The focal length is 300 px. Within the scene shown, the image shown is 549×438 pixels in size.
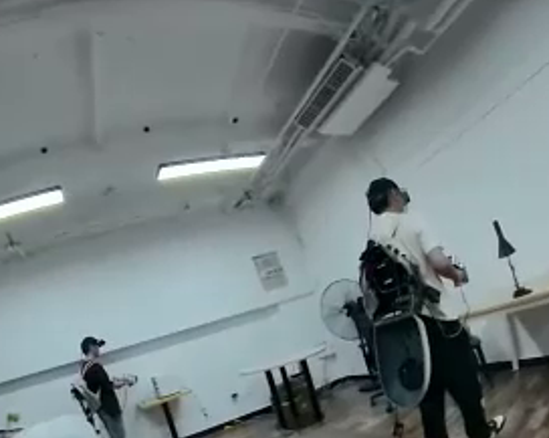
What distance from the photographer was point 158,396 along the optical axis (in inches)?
111.60

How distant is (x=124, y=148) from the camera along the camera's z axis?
3.052m

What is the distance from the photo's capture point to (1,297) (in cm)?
251.6

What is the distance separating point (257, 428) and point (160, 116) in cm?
348.5

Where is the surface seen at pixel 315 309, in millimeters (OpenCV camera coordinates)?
(643, 1261, 4574)

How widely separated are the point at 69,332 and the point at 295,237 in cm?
350.8

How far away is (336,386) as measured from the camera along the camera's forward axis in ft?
13.161

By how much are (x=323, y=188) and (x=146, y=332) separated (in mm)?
2949

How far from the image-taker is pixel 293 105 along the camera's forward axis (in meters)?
3.898

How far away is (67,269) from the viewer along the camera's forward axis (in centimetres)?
308.5

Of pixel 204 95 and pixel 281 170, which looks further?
pixel 281 170

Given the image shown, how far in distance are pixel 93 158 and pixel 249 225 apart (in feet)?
7.827

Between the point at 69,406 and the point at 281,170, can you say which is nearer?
the point at 69,406

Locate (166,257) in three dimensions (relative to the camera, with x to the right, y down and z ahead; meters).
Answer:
(-1.338, 0.444, 3.794)

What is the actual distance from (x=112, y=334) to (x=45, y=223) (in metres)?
1.600

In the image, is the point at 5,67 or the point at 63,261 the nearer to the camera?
the point at 5,67

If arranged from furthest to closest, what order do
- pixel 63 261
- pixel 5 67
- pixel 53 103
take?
pixel 63 261 → pixel 53 103 → pixel 5 67

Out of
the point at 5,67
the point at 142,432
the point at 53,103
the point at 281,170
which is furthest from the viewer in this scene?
the point at 281,170

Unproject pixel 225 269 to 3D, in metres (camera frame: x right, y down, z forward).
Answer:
(-0.630, 0.652, 4.127)

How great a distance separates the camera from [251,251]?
4.457 metres

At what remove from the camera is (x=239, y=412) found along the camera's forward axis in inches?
133.55

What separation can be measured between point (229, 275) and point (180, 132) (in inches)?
74.65

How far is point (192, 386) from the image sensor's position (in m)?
3.239
